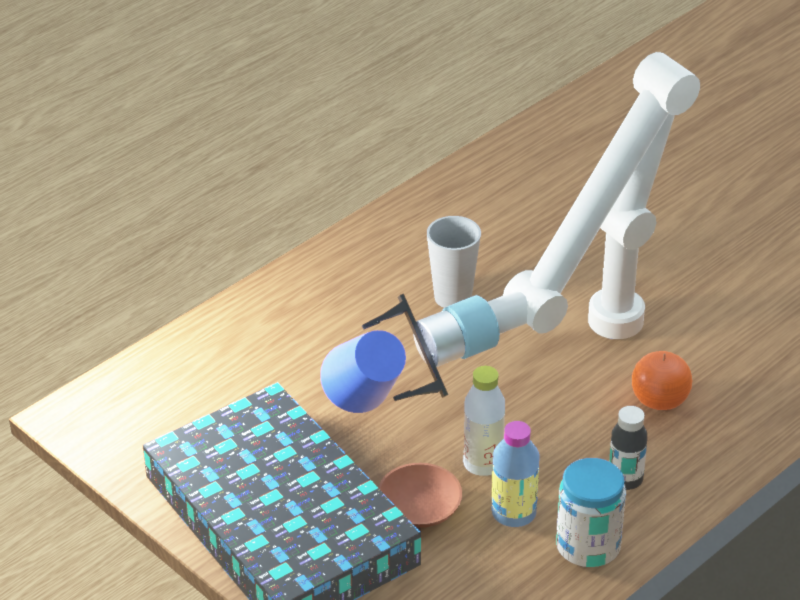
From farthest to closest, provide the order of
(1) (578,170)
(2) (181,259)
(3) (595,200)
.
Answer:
(2) (181,259)
(1) (578,170)
(3) (595,200)

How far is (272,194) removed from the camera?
404.2cm

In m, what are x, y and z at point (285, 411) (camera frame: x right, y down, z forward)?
(-0.139, 0.136, 2.465)

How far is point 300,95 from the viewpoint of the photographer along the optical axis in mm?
4302

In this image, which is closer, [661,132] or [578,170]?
[661,132]

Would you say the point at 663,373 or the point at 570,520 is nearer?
the point at 570,520

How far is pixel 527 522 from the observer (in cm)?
239.5

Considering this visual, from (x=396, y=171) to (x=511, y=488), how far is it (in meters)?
1.81

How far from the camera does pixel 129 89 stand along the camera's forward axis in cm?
432.4

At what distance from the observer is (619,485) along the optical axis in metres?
2.29

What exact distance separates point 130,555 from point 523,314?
110.7cm

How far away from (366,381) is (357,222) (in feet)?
1.69

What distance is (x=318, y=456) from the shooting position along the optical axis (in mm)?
2406

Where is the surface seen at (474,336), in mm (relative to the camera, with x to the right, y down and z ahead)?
(89, 44, 2430)

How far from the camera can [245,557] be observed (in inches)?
89.97

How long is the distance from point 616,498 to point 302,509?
1.187 feet

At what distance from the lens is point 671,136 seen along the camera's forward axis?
9.781 ft

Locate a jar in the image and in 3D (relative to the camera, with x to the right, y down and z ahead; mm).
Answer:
(591, 512), at (216, 239, 2280)
